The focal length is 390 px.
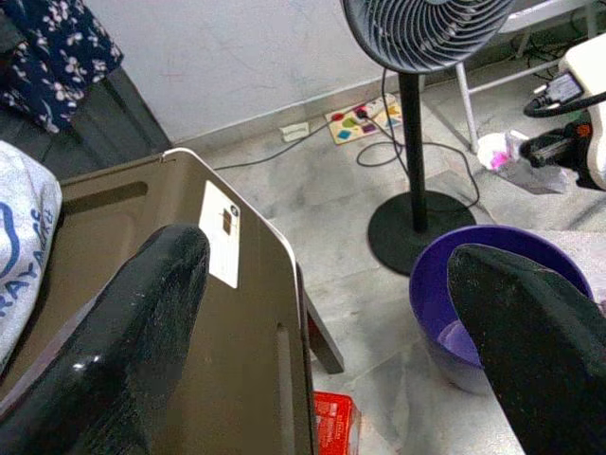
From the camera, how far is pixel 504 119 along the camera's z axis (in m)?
1.23

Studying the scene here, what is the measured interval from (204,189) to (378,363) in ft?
2.21

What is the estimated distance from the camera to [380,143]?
1312 millimetres

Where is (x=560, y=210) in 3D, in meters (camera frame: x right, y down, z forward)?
(0.655, -0.046, 0.983)

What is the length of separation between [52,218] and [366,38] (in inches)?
18.24

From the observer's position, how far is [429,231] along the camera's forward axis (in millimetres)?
1020

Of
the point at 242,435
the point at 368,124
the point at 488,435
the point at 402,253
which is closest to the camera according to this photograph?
the point at 242,435

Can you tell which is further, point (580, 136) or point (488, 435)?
point (488, 435)

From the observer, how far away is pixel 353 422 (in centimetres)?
74.5

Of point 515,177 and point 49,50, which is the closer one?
point 515,177

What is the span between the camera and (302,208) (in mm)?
1218

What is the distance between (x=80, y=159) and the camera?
942 millimetres

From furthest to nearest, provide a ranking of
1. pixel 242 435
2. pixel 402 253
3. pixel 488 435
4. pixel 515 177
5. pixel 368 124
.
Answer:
pixel 368 124 > pixel 402 253 > pixel 488 435 > pixel 515 177 > pixel 242 435

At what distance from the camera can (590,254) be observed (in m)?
0.89

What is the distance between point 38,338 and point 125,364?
11.21 inches

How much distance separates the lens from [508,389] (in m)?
0.08

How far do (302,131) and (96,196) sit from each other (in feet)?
3.80

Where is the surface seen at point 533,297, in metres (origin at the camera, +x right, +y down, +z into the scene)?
(0.042, 0.012, 0.070)

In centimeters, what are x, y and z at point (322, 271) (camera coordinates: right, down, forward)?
(4.7, 11.7, 105.2)

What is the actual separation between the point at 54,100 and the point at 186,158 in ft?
2.17

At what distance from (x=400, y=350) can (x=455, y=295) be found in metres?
0.84

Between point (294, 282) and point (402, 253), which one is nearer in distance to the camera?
point (294, 282)

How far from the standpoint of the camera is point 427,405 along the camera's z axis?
796 millimetres
